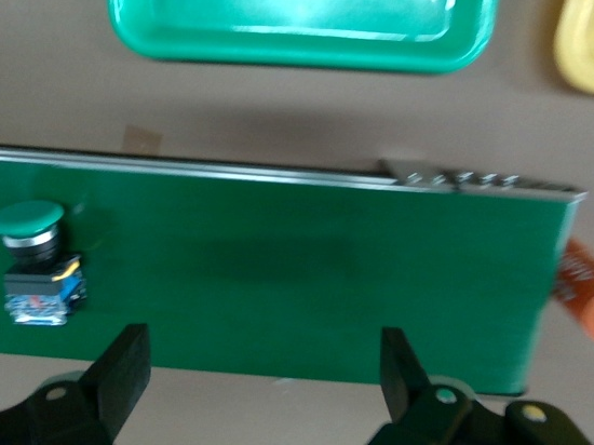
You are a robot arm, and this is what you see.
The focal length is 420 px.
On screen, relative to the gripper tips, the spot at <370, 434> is lower.
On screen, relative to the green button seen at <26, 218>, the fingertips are lower.
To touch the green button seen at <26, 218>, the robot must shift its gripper 15.3 cm to the left, 3.0 cm up and 9.4 cm forward.
